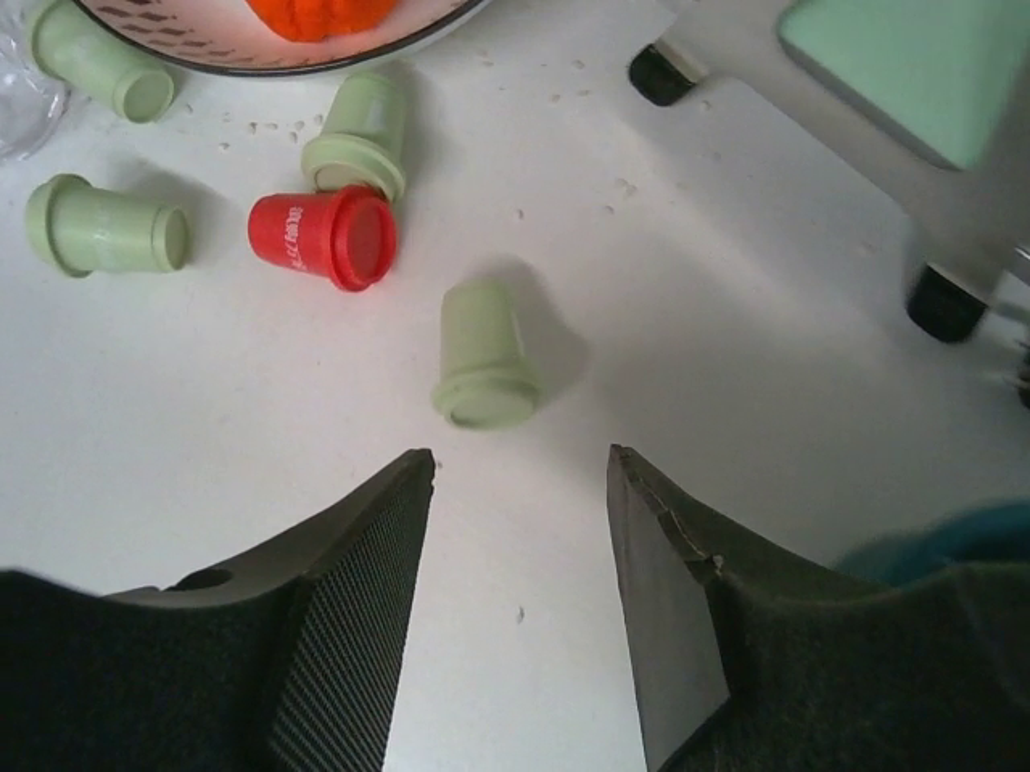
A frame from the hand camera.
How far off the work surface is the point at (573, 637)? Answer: approximately 0.0 cm
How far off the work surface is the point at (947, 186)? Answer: approximately 4.2 cm
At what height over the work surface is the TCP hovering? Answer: approximately 6.8 cm
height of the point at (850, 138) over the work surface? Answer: approximately 3.3 cm
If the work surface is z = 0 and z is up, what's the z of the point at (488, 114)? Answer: approximately 0.0 cm
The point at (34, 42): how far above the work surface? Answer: approximately 2.8 cm
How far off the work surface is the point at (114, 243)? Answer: approximately 2.1 cm
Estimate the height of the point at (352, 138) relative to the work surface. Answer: approximately 3.4 cm
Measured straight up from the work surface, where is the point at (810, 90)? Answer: approximately 3.8 cm
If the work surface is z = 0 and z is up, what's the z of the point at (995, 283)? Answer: approximately 2.4 cm
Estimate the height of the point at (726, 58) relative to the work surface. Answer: approximately 2.7 cm
